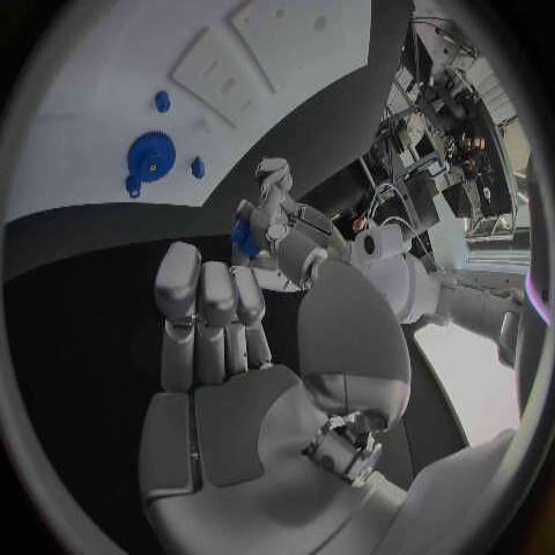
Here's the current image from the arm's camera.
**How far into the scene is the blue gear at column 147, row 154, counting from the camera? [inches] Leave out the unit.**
4.6

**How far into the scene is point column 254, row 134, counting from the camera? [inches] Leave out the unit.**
8.5

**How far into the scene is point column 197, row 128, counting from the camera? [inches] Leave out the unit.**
5.9

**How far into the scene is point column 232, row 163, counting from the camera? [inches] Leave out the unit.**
10.0

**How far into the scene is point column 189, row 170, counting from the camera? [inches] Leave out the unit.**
8.0

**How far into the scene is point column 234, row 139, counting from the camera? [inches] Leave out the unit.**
7.9

